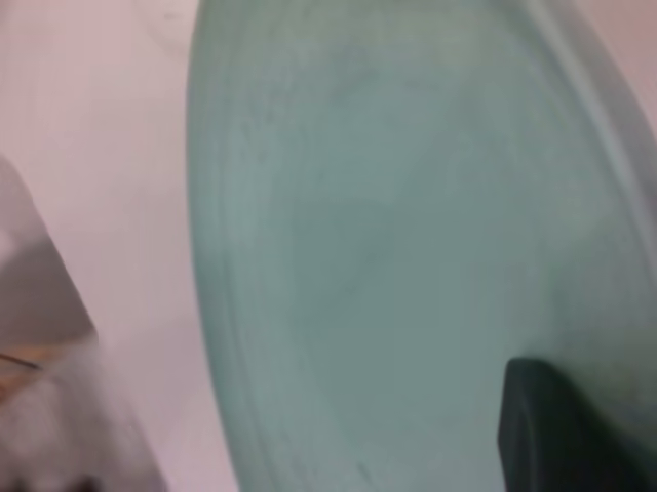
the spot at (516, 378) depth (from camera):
0.118 m
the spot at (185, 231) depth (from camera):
0.337 m
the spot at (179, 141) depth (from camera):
0.343 m
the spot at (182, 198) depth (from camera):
0.339 m
